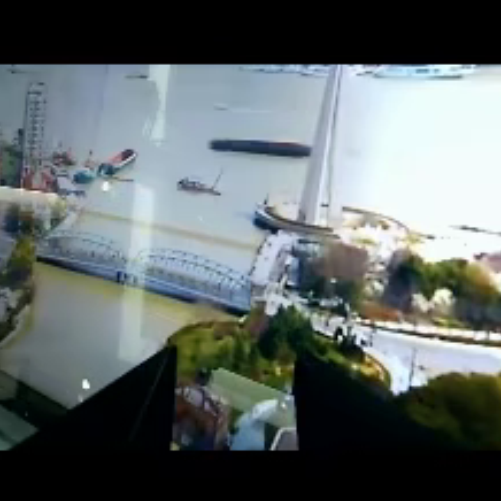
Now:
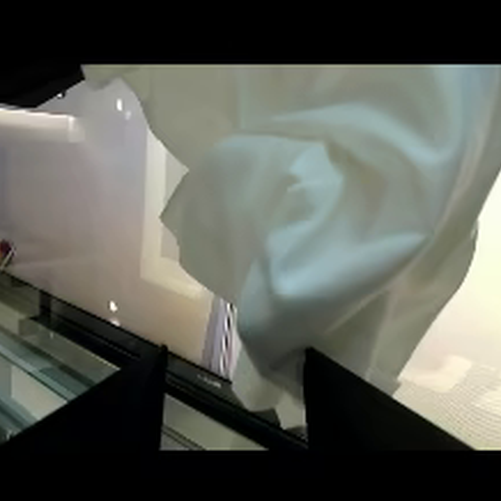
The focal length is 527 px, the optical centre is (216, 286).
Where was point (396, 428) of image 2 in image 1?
on the gripper
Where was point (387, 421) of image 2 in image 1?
on the gripper
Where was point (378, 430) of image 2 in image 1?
on the gripper
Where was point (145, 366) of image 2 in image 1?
on the gripper
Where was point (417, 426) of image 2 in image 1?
on the gripper
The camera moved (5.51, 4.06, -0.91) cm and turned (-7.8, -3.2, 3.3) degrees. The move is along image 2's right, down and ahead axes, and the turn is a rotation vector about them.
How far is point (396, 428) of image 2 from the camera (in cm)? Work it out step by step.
In image 1: it moves with the camera, so can't triangulate
Depth by eye ≈ 13.1 cm
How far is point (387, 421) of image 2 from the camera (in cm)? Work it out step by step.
In image 1: it moves with the camera, so can't triangulate
Depth by eye ≈ 13.5 cm
